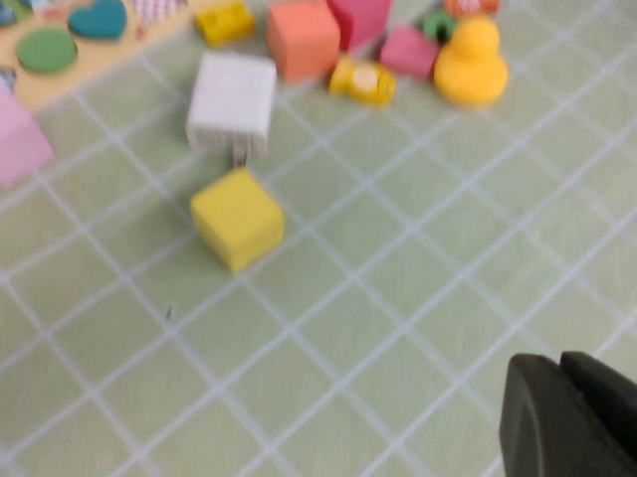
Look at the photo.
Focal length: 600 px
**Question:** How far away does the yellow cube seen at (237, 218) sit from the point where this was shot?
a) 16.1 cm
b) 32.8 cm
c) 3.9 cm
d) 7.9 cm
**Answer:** b

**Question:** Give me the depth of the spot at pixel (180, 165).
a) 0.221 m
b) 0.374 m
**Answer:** b

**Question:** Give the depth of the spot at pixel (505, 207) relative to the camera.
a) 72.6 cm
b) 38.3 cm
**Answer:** b

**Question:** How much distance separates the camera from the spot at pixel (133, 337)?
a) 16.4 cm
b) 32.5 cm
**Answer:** b

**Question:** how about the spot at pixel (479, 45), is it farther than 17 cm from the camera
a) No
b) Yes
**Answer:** b

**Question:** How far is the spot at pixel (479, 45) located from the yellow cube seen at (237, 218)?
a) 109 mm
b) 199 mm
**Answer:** b

